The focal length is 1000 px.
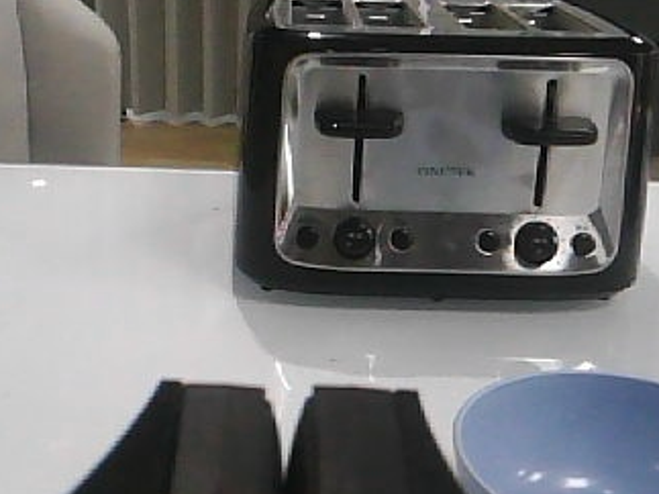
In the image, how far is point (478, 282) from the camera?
2.117 feet

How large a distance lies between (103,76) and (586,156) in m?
1.103

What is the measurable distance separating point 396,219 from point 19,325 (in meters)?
0.243

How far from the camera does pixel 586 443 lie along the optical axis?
1.489ft

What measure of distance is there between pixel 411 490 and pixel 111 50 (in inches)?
61.35

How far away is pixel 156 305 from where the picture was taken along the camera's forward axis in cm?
64.3

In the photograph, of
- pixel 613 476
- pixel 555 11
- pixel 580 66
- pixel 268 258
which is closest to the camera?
pixel 613 476

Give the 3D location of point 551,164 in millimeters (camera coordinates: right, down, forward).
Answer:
(137, -51, 626)

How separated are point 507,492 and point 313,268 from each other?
23.9 cm

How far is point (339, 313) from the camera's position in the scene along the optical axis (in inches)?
25.36

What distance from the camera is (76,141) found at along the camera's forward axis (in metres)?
1.610

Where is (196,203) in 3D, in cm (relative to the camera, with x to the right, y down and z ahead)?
(-11.2, -3.7, 84.1)

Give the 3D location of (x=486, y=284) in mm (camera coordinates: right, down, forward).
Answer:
(101, 24, 647)

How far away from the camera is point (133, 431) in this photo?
10.3cm

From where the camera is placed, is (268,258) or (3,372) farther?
(268,258)

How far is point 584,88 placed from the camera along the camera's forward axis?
2.000 ft

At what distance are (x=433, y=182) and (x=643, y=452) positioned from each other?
0.772 feet

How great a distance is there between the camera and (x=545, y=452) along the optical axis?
45.0cm

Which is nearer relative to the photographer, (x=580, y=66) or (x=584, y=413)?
(x=584, y=413)

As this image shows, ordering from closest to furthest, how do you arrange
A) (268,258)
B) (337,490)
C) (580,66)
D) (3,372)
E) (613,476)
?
(337,490) → (613,476) → (3,372) → (580,66) → (268,258)

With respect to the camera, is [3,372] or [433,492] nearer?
[433,492]

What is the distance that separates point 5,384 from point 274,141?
21.6 centimetres

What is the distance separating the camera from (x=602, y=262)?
64.3cm
